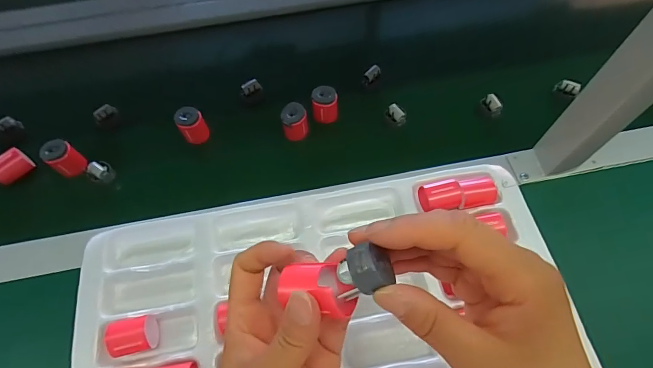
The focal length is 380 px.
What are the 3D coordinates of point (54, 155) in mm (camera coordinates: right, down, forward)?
(-307, -33, 429)

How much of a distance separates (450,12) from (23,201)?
0.60 meters

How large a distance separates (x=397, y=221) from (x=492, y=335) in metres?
0.07

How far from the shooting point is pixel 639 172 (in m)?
0.58

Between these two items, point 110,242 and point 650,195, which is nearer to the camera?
point 110,242

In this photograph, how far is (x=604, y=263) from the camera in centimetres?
63.9

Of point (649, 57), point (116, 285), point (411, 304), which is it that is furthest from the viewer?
point (116, 285)

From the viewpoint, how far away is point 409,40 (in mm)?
530

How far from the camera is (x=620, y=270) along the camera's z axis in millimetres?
619

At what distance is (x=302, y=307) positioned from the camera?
193 millimetres

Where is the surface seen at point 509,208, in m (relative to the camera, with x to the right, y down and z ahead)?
(0.192, 0.025, 0.399)

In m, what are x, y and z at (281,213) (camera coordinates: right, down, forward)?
(-0.049, 0.032, 0.417)

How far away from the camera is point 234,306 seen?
0.788 ft

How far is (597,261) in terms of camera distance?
2.128 ft

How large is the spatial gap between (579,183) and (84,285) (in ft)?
2.45

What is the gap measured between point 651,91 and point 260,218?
0.37 meters

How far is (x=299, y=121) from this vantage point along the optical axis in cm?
45.3

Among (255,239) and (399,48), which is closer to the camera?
(255,239)

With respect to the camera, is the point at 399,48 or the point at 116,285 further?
the point at 399,48

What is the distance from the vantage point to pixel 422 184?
1.359 feet

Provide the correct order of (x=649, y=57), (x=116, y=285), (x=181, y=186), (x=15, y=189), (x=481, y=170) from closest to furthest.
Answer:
1. (x=649, y=57)
2. (x=116, y=285)
3. (x=481, y=170)
4. (x=15, y=189)
5. (x=181, y=186)

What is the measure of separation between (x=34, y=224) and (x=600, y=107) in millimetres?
636
